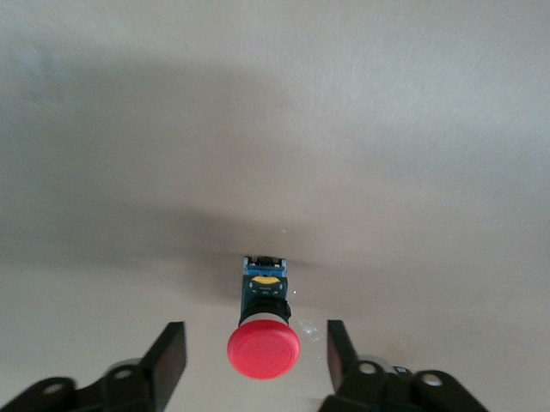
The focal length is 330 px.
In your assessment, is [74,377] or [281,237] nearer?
[281,237]

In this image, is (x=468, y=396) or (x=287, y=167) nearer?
(x=468, y=396)

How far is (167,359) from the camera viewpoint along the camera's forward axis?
0.13 meters

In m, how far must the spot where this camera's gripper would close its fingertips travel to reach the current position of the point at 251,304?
0.03

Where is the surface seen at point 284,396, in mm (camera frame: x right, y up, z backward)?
(6, -164, -289)

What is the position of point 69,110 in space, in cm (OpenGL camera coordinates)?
(-12.5, 6.0, -19.7)

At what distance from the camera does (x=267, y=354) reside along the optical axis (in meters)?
0.17

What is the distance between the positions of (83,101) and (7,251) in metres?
0.12

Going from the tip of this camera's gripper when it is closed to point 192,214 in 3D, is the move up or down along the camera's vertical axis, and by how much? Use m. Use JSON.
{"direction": "up", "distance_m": 0.059}

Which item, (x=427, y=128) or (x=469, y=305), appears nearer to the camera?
(x=427, y=128)

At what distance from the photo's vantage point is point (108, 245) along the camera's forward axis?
0.754 feet

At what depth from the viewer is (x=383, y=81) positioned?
7.90 inches

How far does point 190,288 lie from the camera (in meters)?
0.24

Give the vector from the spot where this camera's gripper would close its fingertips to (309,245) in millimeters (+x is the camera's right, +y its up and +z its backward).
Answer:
(33, 36, -74)

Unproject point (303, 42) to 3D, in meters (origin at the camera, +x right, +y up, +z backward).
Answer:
(0.015, 0.096, -0.191)

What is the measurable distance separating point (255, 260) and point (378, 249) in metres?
0.09

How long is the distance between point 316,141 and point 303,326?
14.5 cm

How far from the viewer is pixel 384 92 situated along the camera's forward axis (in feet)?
0.67

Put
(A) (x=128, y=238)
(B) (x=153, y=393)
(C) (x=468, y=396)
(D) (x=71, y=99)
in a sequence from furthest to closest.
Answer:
(A) (x=128, y=238), (D) (x=71, y=99), (B) (x=153, y=393), (C) (x=468, y=396)

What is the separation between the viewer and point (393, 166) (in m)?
0.22

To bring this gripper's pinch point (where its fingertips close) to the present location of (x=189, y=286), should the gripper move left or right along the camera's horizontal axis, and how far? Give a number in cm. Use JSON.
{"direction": "left", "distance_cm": 5.4}

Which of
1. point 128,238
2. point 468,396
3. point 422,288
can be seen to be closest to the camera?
point 468,396

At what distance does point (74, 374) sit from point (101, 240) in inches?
5.02

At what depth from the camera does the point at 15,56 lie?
18.6 centimetres

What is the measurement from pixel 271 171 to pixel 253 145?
0.066ft

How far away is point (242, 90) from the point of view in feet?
0.65

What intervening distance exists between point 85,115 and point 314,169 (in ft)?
0.47
